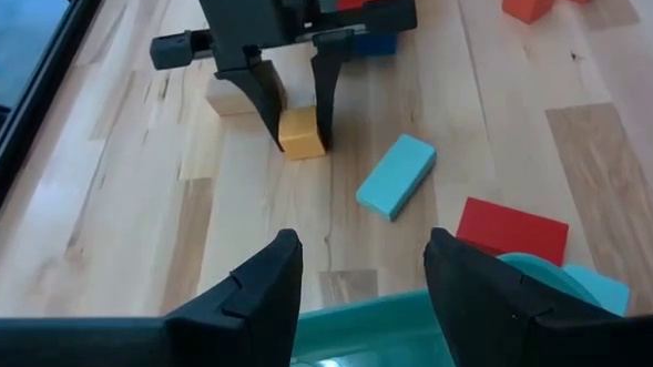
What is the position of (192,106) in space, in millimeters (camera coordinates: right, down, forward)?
(-131, -75, 351)

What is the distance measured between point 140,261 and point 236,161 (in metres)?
0.110

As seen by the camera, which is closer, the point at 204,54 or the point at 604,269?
the point at 604,269

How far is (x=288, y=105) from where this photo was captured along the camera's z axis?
325 mm

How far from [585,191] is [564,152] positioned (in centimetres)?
3.1

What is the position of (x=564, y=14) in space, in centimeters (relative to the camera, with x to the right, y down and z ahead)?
(20.4, -14.4, 30.3)

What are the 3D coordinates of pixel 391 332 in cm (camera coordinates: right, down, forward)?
(3.9, 8.9, 21.2)

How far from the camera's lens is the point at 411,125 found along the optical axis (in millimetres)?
285

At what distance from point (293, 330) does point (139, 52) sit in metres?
0.427

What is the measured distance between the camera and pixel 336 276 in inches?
9.58

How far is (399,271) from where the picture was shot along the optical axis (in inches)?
9.28

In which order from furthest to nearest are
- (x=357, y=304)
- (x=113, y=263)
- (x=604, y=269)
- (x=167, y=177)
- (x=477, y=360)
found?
(x=167, y=177)
(x=113, y=263)
(x=604, y=269)
(x=357, y=304)
(x=477, y=360)

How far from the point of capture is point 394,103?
299 mm

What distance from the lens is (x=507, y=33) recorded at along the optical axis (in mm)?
307

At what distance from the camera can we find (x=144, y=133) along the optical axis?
1.143 feet

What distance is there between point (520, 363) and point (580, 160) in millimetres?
234

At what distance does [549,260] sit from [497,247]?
2.8 cm

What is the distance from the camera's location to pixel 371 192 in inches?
9.83

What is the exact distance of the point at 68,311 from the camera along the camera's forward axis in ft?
0.908

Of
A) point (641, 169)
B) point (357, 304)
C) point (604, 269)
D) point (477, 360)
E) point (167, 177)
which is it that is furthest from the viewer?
point (167, 177)

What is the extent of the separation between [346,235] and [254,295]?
0.193 m

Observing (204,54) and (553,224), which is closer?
(553,224)

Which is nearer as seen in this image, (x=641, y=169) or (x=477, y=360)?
(x=477, y=360)
